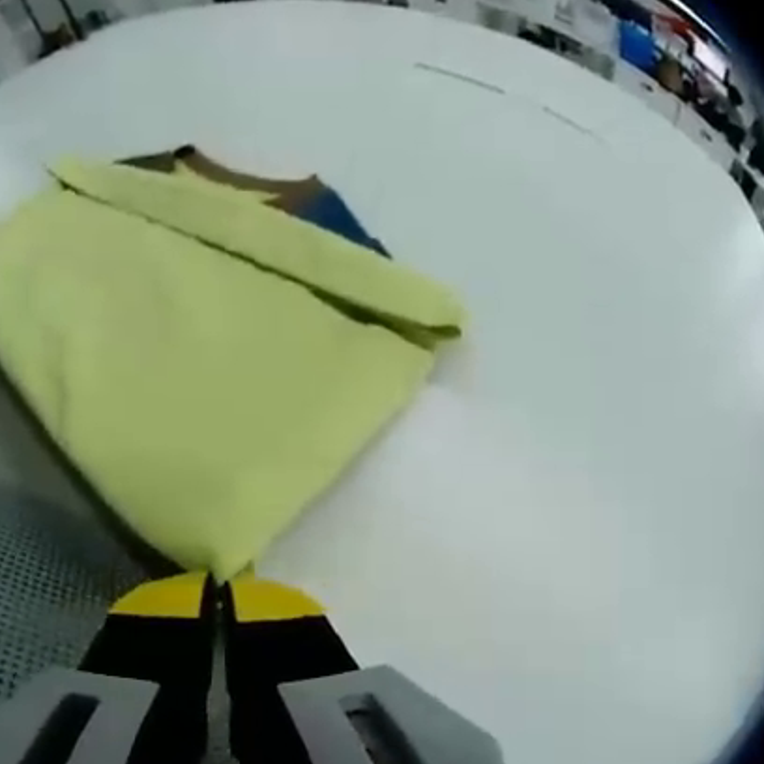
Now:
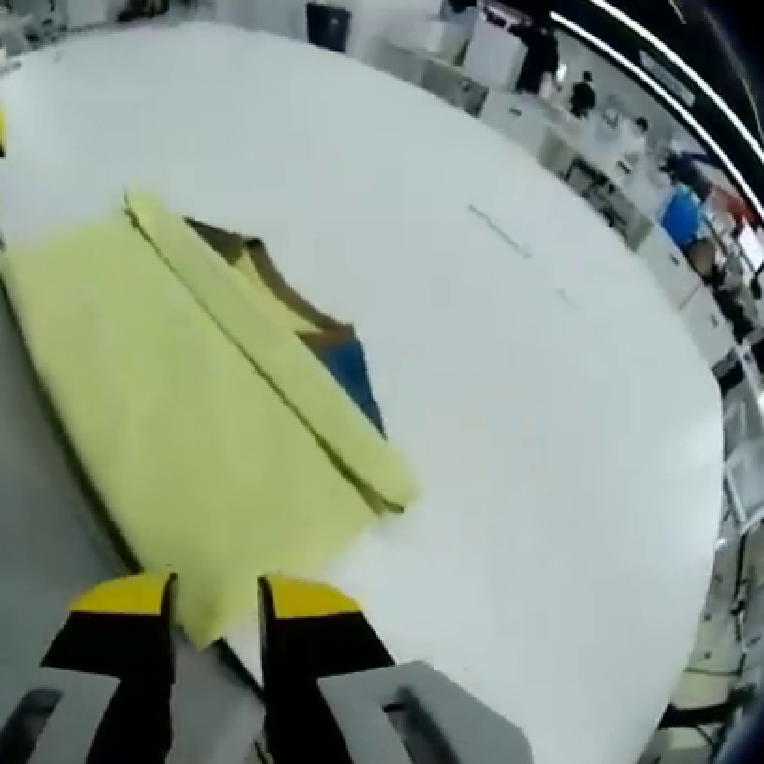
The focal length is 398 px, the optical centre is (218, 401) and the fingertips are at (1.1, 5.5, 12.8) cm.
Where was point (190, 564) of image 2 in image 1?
[183, 493]
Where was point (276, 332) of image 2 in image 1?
[228, 209]
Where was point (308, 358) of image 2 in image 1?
[272, 217]
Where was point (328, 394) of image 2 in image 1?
[310, 241]
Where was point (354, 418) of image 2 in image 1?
[352, 253]
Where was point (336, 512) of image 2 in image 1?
[370, 366]
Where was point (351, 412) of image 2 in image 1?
[345, 249]
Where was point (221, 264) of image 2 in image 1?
[155, 177]
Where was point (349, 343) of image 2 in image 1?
[318, 193]
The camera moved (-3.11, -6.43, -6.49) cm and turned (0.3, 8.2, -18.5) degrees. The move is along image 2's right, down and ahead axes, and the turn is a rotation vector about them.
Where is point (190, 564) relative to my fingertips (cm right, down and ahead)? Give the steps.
In image 1: (183, 493)
Lens distortion: small
With the camera's turn undone = (183, 493) rotated by (-0.3, -8.2, 18.5) degrees = (96, 472)
Disparity in x = 96 − 190 = -94 px
Pixels from centre = 96 − 218 = -122 px
Depth = (focal length × move right − pixels from centre × move ahead) / disparity = (398 × (-3.11) − (-122) × (-6.49)) / (-94) = (-1237.78 − 791.78) / (-94) = -2029.56 / (-94) = 21.6 cm
Right of the camera ≈ -1.6 cm
Down from the camera ≈ 9.4 cm
From the fingertips = (right, down, depth) − fingertips = (-1.6, 9.4, 21.6) − (1.1, 5.5, 12.8) = (-2.7, 3.9, 8.8) cm
Would the fingertips close on that exact spot? no
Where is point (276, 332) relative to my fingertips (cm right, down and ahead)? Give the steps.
In image 1: (228, 209)
Lens distortion: too large to triangulate
Estimated depth ≈ 29.3 cm
Right of the camera ≈ 4.4 cm
Down from the camera ≈ -5.2 cm
From the fingertips = (right, down, depth) − fingertips = (4.4, -5.2, 29.3) − (1.1, 5.5, 12.8) = (3.3, -10.7, 16.5) cm
Would the fingertips close on that exact spot? no
